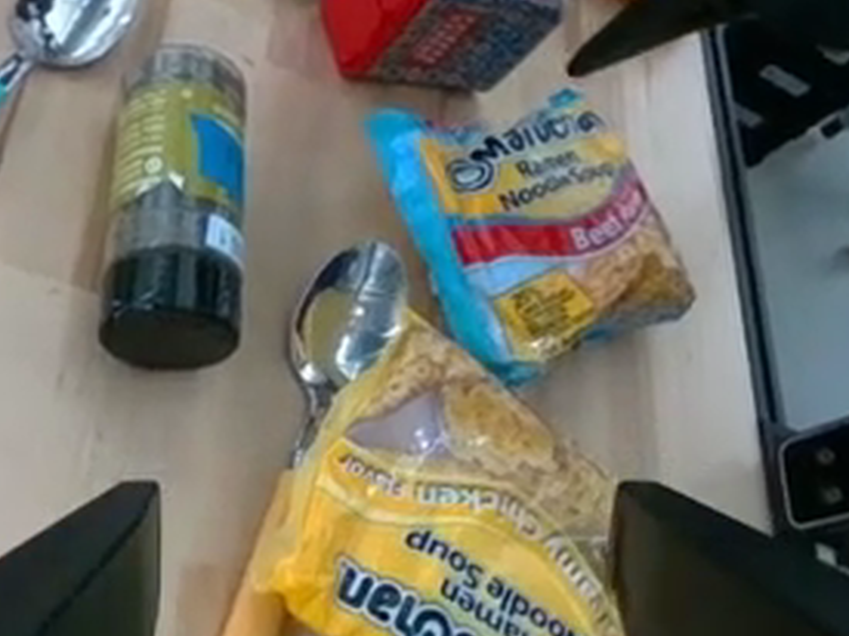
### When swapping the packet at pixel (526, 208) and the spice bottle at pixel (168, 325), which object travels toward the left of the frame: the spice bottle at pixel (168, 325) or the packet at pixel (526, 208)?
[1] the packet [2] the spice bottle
[1]

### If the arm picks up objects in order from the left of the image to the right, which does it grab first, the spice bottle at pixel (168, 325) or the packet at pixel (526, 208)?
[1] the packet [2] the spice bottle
[2]

